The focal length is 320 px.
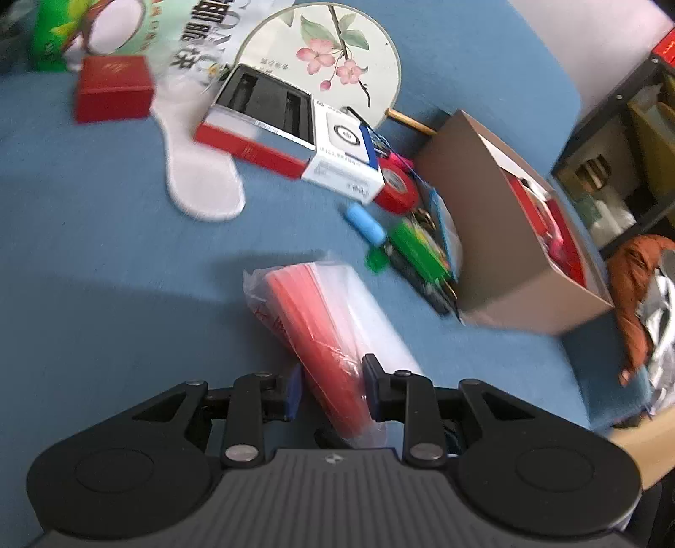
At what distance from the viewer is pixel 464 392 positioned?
3.39 inches

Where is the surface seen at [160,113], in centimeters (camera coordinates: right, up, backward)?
(-15.0, 15.0, -21.3)

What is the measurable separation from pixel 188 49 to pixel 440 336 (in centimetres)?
38.9

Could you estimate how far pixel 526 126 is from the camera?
407mm

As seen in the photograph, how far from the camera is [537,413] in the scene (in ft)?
0.210

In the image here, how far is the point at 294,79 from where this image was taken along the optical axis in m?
0.302

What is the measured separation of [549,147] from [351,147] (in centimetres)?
44.7

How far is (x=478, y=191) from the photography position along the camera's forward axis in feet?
0.990

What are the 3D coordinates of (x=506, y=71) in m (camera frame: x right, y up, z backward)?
(0.261, 0.322, -0.335)

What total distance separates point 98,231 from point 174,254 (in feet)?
0.167

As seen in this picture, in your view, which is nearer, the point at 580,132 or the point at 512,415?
the point at 512,415

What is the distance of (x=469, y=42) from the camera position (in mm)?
298

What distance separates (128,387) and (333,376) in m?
0.096

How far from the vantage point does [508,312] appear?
0.290 meters

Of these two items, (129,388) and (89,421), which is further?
(129,388)

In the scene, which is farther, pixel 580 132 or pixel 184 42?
pixel 580 132

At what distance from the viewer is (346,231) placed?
26.1cm

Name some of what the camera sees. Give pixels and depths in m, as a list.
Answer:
- white insole (198, 177): 0.201 m
- green pack (417, 249): 0.258 m
- round fan (333, 50): 0.284 m
- open cardboard box (498, 235): 0.269 m
- red tape roll (399, 189): 0.327 m
- small red box (113, 88): 0.161 m
